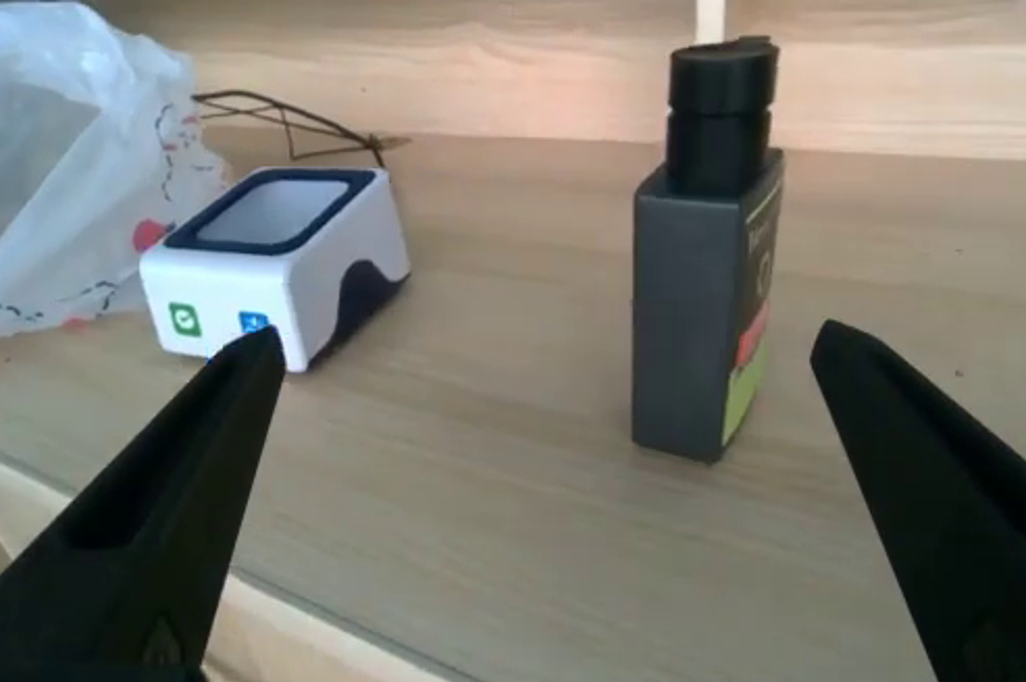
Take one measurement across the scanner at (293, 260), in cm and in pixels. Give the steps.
Physical span ≈ 13.8 cm
Endpoints: (170, 351), (392, 189)
Span in the image = √((392 - 170)² + (351 - 189)²) = 275 px
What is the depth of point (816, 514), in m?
0.213
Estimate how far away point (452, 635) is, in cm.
19.3
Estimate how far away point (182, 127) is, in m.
0.413
